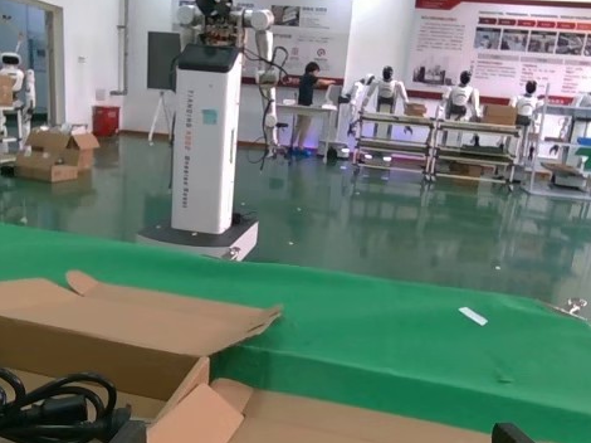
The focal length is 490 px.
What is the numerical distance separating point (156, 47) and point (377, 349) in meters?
6.530

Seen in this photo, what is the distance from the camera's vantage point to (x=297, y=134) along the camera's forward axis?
6.330 meters

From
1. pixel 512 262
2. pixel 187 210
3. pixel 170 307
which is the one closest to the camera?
pixel 170 307

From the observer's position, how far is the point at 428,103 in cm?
625.6

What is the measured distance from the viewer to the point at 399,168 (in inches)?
240.26

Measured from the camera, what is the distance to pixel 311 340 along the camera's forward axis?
574mm

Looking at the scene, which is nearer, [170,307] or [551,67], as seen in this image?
[170,307]

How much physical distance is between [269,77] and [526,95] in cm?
438.9

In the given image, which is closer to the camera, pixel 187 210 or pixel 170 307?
pixel 170 307

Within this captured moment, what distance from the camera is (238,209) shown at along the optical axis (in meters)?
4.012

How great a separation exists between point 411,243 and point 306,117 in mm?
3160

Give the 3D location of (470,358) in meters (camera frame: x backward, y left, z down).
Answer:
(-0.563, -0.200, 0.156)

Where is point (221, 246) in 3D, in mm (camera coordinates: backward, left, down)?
(-2468, 370, 123)

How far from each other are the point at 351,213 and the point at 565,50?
3.818 m

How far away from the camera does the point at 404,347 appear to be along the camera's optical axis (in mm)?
574

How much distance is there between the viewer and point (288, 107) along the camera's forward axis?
20.088 ft

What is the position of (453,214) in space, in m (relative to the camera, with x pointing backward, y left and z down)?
(-4.483, -1.421, -0.062)

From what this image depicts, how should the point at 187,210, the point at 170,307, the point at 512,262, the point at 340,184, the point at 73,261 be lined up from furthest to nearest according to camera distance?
the point at 340,184 > the point at 512,262 > the point at 187,210 > the point at 73,261 > the point at 170,307

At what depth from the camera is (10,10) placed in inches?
214.50

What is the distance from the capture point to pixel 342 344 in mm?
571

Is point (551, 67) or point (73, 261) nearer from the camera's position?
point (73, 261)

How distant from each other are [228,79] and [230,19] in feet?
1.173

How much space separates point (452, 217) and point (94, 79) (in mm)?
4980
